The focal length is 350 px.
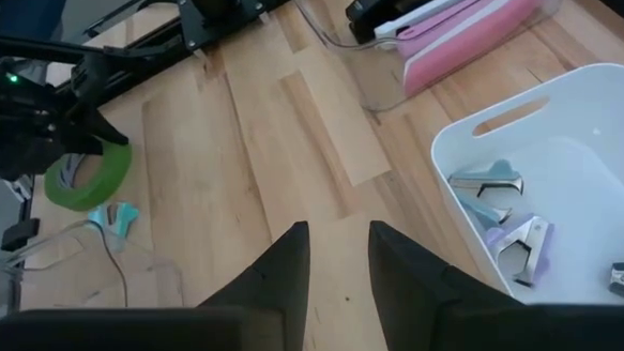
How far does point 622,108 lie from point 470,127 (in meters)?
0.100

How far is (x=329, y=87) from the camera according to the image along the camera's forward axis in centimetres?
40.4

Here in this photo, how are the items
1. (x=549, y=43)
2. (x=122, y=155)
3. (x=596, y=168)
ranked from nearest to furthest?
(x=596, y=168)
(x=549, y=43)
(x=122, y=155)

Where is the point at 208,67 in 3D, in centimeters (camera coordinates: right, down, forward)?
(-14.7, -15.2, 48.8)

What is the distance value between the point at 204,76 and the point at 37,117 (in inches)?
8.05

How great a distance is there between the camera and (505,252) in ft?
0.888

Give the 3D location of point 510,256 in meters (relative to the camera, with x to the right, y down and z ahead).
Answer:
(0.153, 0.062, 0.268)

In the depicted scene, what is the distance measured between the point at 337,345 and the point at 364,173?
156mm

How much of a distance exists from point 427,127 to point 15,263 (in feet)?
1.769

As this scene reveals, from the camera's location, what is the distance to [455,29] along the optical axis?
34.1 cm

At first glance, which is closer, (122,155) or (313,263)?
(313,263)

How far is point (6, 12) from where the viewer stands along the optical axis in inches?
76.71

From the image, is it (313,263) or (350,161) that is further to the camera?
(350,161)

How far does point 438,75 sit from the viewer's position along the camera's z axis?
35.3 centimetres

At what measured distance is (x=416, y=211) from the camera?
312 millimetres

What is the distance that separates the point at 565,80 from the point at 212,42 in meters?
0.418

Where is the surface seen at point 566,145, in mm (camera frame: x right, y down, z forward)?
(213, -25, 291)

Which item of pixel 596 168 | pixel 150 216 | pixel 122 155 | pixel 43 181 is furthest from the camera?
pixel 43 181

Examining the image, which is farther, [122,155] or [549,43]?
[122,155]

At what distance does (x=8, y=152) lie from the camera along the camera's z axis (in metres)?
0.334

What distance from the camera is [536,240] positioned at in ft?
0.849

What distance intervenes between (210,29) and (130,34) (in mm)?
204

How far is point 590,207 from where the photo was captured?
0.267m
